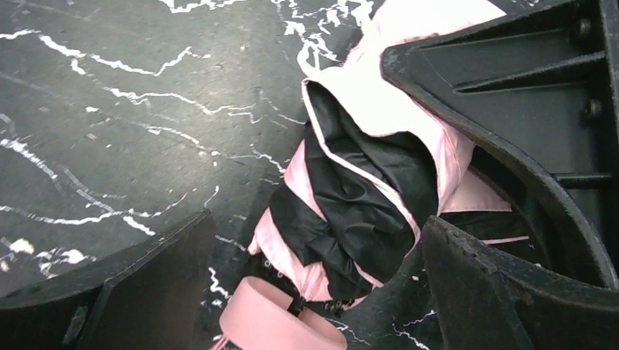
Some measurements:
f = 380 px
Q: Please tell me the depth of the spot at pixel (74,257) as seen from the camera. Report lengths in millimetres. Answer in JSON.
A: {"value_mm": 179}
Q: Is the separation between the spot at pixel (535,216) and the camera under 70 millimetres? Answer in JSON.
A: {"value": false}
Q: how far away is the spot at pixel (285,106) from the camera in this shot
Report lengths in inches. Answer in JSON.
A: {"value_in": 7.7}
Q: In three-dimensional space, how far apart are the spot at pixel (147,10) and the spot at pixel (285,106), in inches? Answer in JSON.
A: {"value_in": 3.1}
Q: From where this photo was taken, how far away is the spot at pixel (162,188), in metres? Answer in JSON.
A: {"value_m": 0.186}
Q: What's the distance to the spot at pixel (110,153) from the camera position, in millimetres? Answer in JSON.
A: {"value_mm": 181}
